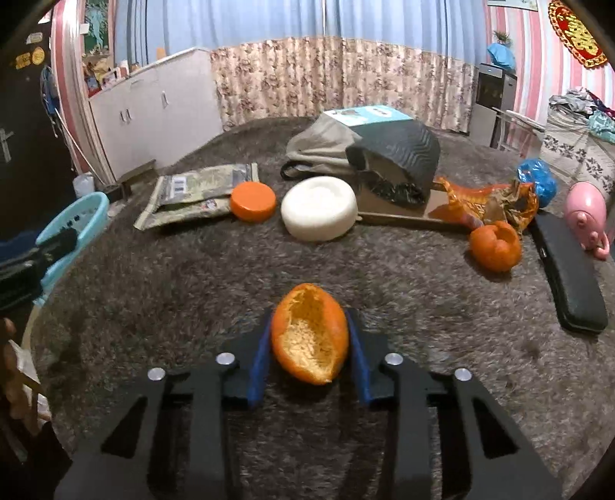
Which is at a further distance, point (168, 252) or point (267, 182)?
point (267, 182)

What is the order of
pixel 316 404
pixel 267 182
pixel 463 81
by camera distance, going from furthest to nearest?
pixel 463 81 > pixel 267 182 > pixel 316 404

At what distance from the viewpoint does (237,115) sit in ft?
6.22

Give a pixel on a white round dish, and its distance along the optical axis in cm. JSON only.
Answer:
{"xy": [318, 208], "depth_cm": 16.9}

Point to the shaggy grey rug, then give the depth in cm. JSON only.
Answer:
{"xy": [161, 277], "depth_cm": 15.0}

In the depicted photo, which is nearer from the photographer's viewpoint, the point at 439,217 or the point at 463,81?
the point at 439,217

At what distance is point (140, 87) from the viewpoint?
1.02 m

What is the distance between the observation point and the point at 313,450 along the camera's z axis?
7.5 centimetres

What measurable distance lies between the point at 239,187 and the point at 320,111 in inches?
87.69

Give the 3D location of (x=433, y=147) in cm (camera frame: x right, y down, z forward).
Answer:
(11.6, -9.7, 18.2)

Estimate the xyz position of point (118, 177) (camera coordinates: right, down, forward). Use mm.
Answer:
(-1575, -623, 1430)

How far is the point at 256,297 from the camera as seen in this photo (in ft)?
0.45

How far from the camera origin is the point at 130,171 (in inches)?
55.87

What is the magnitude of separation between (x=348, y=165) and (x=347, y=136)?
0.04 meters

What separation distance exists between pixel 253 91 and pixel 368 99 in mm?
1119

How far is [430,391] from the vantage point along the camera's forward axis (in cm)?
6.0

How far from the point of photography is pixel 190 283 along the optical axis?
0.479ft

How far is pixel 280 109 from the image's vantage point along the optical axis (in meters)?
1.93

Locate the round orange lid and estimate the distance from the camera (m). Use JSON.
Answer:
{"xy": [252, 201], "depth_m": 0.189}

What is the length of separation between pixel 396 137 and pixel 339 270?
0.13 metres
